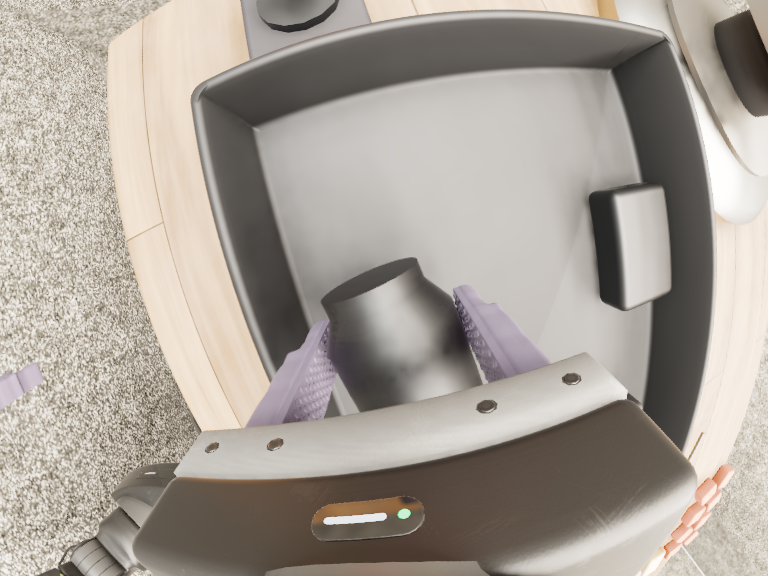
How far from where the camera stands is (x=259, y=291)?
171 mm

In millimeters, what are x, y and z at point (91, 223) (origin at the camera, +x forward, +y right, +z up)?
(751, -1000, 220)

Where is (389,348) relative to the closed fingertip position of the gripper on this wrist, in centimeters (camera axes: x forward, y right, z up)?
(-5.5, -0.5, -0.5)

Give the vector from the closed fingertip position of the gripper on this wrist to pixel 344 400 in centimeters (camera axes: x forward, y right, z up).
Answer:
(7.4, -4.0, -7.6)

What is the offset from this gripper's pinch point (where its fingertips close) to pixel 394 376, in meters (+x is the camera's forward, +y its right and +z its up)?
(-0.053, -0.002, -0.018)

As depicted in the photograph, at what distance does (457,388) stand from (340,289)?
0.08 m

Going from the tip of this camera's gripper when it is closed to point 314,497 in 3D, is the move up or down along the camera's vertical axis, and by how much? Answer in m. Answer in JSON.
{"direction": "down", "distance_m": 0.019}

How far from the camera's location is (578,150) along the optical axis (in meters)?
0.21

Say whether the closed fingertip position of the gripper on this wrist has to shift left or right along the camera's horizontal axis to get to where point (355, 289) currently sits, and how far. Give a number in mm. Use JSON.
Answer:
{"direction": "left", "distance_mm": 20}

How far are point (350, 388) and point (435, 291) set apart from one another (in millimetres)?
61

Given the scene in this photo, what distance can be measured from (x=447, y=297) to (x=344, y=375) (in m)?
0.06

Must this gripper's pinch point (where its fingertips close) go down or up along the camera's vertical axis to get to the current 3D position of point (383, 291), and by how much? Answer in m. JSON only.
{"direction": "up", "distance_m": 0.018}

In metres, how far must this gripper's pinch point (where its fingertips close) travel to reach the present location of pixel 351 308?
0.06

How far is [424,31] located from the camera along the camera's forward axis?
134 mm

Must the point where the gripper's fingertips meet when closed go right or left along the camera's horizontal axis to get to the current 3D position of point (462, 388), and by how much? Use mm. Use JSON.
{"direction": "right", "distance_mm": 30}

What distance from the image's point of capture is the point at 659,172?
0.19m

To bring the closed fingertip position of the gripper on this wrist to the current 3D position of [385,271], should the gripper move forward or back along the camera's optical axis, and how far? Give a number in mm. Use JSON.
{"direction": "back", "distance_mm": 27}

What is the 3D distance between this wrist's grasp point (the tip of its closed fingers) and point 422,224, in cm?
8.2

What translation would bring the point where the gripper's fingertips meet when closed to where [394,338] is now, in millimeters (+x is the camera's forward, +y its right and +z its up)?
(-54, -2, -1)

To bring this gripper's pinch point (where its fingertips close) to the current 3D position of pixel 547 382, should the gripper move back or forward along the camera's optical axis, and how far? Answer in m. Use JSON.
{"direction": "back", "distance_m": 0.121}
